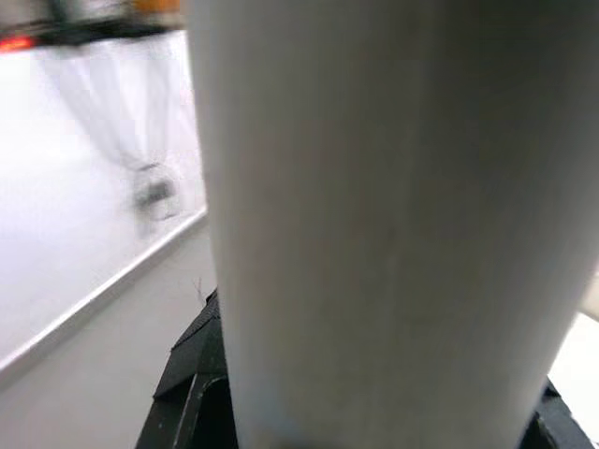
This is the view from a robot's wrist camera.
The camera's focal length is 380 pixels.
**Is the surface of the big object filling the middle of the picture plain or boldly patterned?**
Plain

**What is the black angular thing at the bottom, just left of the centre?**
A gripper finger

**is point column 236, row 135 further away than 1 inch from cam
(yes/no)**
yes

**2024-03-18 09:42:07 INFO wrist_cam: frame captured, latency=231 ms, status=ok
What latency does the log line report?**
231 ms

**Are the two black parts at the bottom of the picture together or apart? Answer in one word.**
Apart

